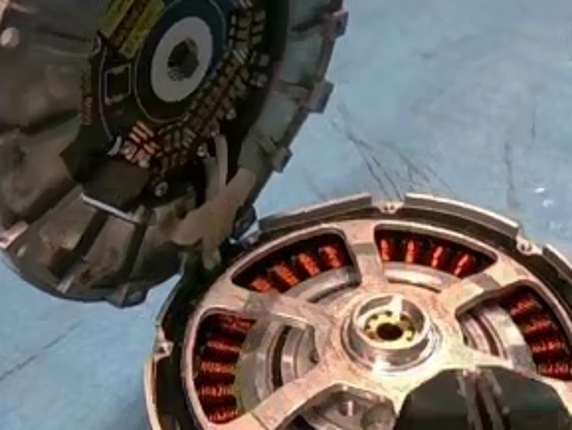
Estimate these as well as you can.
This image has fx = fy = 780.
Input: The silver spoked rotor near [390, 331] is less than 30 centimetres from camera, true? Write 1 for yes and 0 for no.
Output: 1
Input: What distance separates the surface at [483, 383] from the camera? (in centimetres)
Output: approx. 9.1 centimetres
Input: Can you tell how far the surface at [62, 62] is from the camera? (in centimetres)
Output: approx. 11.1 centimetres
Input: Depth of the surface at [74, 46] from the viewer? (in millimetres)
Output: approx. 112 millimetres
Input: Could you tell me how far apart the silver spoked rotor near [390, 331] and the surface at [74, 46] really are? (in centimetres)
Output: approx. 7.5 centimetres
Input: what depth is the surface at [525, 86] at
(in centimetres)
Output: approx. 25.7 centimetres
